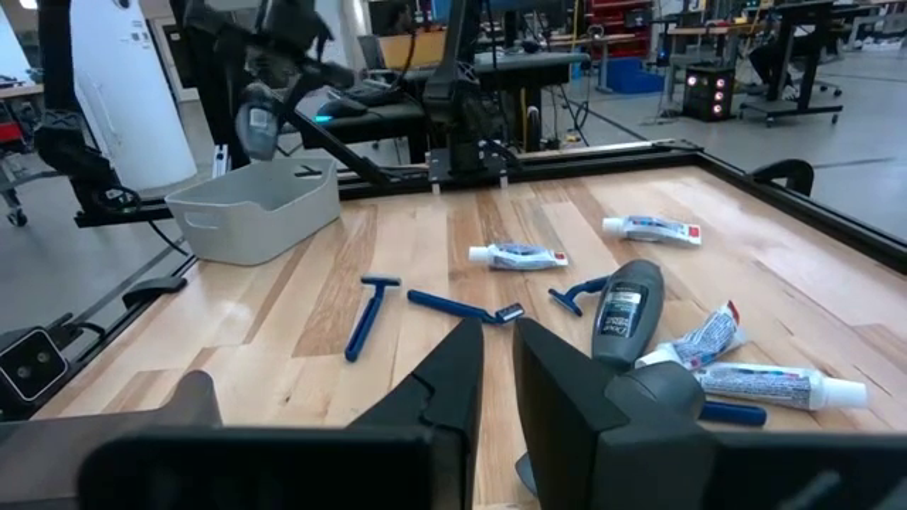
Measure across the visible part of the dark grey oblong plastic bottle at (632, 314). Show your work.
True span ≈ 4.2 cm
Edges: (599, 304), (657, 323)
Span in pixels = sqrt((657 - 599)^2 + (323 - 304)^2) = 61 px
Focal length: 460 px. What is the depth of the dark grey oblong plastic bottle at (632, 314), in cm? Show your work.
Depth = focal length * true span / span in pixels = 460 * 4.2 / 61 = 31.7 cm
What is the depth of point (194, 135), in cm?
506.4
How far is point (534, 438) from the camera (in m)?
0.086
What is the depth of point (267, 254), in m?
0.560
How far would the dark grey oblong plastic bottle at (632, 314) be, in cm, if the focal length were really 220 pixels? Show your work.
Depth = focal length * true span / span in pixels = 220 * 4.2 / 61 = 15.1 cm
